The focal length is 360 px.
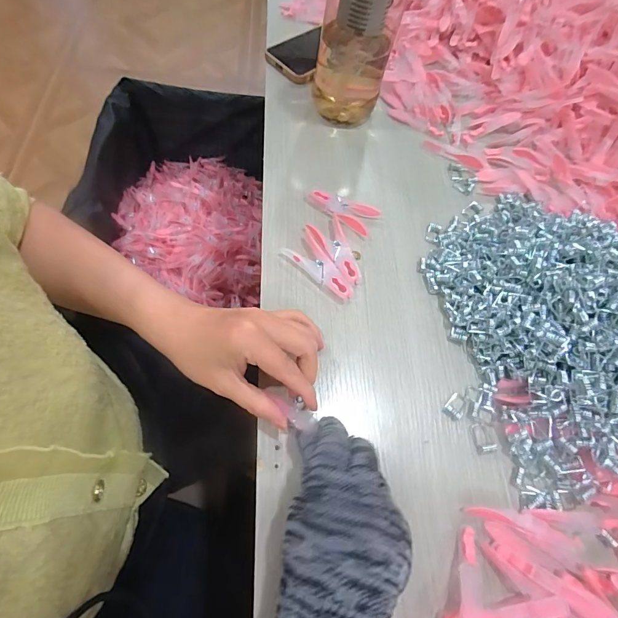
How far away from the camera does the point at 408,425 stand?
30.6 centimetres

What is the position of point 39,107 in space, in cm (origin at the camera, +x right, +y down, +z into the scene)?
(-109.5, -82.1, 142.7)

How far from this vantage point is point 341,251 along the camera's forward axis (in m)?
0.36

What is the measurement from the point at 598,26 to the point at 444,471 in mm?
594

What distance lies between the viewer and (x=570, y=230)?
36.2cm

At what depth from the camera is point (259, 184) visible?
1106 mm

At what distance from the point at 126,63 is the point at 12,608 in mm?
2133

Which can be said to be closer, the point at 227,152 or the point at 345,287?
the point at 345,287

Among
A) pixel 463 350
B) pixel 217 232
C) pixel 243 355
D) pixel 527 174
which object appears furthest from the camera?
pixel 217 232

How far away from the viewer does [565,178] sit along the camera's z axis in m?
0.43

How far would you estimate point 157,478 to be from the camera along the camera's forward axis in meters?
0.35

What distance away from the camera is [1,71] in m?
1.45

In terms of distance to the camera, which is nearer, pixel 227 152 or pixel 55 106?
pixel 227 152

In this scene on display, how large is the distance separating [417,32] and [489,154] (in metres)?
0.22

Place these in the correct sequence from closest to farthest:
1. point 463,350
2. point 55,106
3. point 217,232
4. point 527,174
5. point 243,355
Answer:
point 243,355 → point 463,350 → point 527,174 → point 217,232 → point 55,106

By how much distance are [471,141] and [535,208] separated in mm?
122

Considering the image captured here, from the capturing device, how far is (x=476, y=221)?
1.321 ft

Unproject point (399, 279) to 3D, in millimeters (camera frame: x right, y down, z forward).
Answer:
(92, -30, 368)

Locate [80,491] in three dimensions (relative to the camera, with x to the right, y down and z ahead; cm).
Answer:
(-15.1, 12.1, 23.6)

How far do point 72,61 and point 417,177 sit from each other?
1.82 m

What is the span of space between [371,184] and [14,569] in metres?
0.43

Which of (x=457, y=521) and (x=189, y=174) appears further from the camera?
(x=189, y=174)

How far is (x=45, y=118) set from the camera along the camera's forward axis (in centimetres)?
143.1
